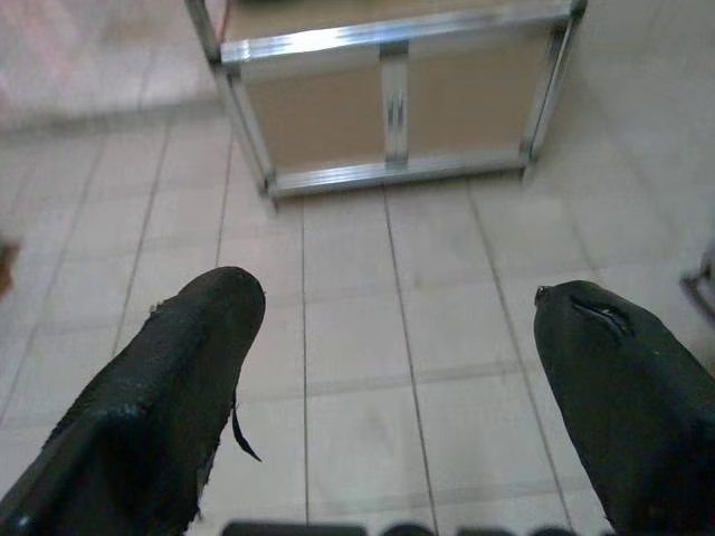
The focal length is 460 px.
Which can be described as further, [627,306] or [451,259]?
[451,259]

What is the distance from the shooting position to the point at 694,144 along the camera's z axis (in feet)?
3.313

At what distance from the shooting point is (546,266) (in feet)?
2.960

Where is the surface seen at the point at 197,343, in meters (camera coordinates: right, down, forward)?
(-0.025, 0.011, 0.068)

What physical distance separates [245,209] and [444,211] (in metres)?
0.466

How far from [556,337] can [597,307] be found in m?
0.014

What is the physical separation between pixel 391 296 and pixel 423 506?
378 mm

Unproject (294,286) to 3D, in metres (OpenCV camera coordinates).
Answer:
(-0.140, 0.041, 0.955)

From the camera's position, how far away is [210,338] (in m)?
0.072

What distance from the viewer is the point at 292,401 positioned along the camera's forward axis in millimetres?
832

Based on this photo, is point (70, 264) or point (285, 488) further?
point (70, 264)

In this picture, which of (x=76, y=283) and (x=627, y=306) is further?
(x=76, y=283)

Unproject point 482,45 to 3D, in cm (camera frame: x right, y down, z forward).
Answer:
(22.3, -41.0, 83.8)

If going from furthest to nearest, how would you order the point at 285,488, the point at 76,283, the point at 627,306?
the point at 76,283 → the point at 285,488 → the point at 627,306

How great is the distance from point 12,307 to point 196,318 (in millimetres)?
1217

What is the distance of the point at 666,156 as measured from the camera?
1.002 meters

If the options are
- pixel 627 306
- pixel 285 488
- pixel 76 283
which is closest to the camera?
pixel 627 306

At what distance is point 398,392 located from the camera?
819 millimetres

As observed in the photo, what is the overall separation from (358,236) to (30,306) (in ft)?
2.463

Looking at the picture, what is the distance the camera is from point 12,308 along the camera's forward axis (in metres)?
1.019

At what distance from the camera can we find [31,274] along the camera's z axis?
3.502ft

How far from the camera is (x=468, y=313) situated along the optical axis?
0.878 m

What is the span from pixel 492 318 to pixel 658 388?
2.734ft
